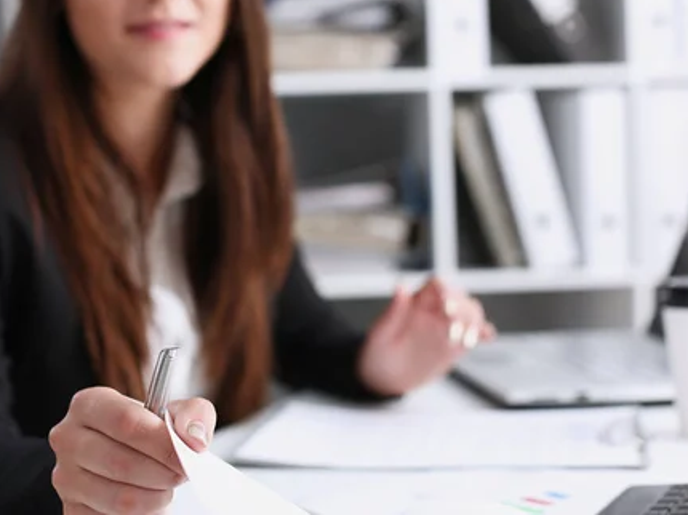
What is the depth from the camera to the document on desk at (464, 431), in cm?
101.9
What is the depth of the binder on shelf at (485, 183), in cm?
178.3
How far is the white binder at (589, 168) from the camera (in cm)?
177.6
